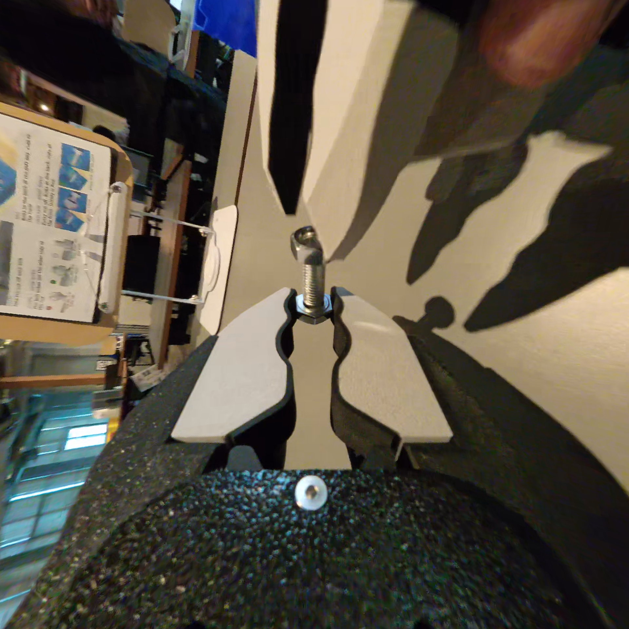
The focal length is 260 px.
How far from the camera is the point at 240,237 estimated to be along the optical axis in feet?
1.35

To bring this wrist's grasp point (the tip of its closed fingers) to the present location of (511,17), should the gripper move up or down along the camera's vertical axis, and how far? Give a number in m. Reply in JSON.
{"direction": "up", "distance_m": 0.044}

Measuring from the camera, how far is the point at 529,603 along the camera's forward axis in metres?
0.04

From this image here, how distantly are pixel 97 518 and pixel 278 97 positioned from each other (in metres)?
0.12

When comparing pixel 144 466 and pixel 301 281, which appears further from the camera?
pixel 301 281

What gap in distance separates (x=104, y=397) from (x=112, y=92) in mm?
3543

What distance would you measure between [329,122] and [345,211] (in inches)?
0.75

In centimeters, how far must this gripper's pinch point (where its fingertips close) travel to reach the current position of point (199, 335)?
48.0

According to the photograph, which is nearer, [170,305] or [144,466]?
[144,466]

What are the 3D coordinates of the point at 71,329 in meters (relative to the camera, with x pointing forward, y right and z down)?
(0.444, -0.409, 0.026)

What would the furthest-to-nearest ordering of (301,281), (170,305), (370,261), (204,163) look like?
(204,163) → (170,305) → (301,281) → (370,261)

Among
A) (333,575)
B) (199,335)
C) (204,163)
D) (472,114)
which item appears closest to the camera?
(333,575)

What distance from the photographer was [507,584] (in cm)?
4.0

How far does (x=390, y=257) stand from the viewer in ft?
0.58

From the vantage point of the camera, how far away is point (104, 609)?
0.122ft

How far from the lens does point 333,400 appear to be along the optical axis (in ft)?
0.25

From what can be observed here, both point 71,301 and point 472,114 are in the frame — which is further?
point 71,301

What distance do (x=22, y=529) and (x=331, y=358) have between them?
25.571 feet

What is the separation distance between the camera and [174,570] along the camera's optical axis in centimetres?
4.1

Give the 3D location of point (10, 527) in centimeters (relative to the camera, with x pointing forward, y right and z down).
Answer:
(461.9, -531.2, 372.4)

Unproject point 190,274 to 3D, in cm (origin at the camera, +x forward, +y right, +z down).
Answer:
(193.6, -91.2, -29.2)

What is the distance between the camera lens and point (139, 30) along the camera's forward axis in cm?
130.8

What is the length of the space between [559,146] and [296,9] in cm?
11.6

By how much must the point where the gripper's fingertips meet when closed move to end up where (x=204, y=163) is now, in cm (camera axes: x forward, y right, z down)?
(160.1, -72.7, -99.0)

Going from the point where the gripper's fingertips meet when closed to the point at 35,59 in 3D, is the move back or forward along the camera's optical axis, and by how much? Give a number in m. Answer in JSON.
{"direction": "forward", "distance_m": 0.834}

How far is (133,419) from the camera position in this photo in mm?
67

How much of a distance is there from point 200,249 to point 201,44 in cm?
111.7
